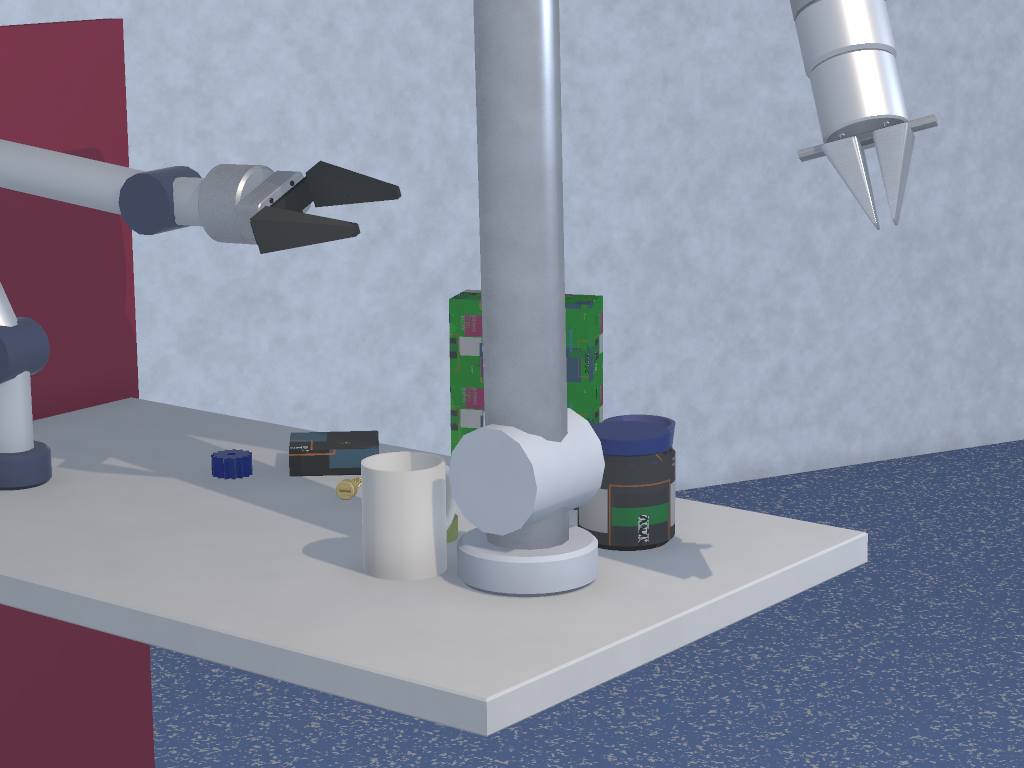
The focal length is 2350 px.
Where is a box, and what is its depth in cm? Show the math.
Position in the image: (330, 452)
Edges: (289, 454), (378, 452)
Apparent size = √((378 − 289)² + (454 − 452)²) = 89 px
Actual size ≈ 9.0 cm
Distance from the camera = focal length × actual size ÷ apparent size = 2350 × 9.0 ÷ 89 = 237.6 cm
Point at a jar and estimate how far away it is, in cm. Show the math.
Position in the image: (633, 487)
Edges: (626, 550), (627, 421)
Apparent size = √((627 − 626)² + (550 − 421)²) = 129 px
Actual size ≈ 11.8 cm
Distance from the camera = focal length × actual size ÷ apparent size = 2350 × 11.8 ÷ 129 = 215.0 cm
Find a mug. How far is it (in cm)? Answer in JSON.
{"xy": [405, 515], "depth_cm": 200.6}
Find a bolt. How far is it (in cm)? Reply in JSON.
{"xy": [348, 488], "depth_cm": 227.7}
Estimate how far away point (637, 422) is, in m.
2.147
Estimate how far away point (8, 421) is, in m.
2.326
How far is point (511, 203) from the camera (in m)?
1.925
